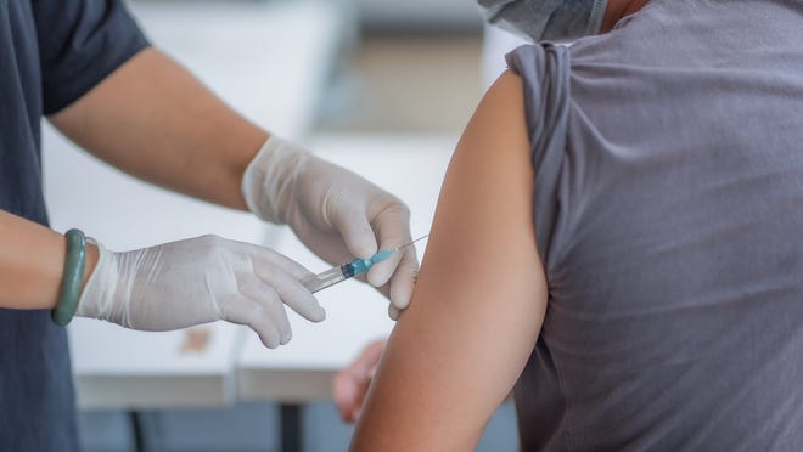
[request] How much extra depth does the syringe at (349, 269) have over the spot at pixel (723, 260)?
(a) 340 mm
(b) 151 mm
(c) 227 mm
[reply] (b)
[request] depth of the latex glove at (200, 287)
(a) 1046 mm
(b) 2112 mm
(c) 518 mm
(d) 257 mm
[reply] (a)
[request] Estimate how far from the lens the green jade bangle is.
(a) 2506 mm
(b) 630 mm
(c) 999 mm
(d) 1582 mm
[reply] (c)
